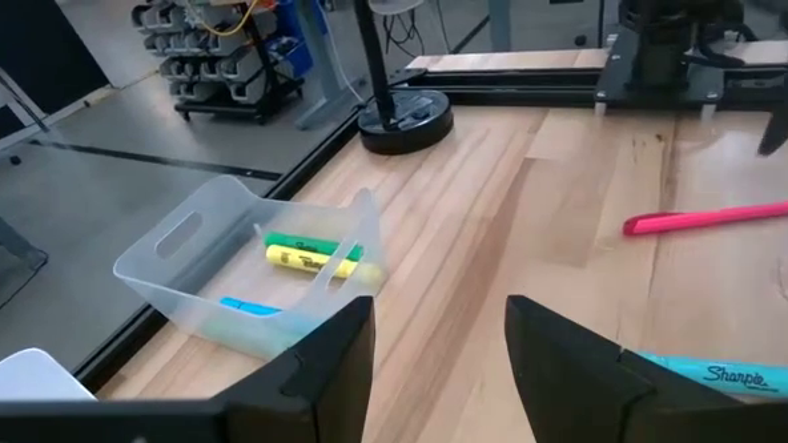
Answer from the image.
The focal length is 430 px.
To line up with the white plastic bin seen at (195, 264), the gripper should sidestep left.
In image coordinates, the gripper lies on the following side of the highlighter seen at (736, 378): left.
The answer for where the white plastic bin seen at (195, 264) is vertically in the image relative to the highlighter seen at (736, 378) is up.
In distance from the camera, the white plastic bin seen at (195, 264) compared with the highlighter seen at (736, 378) is farther.
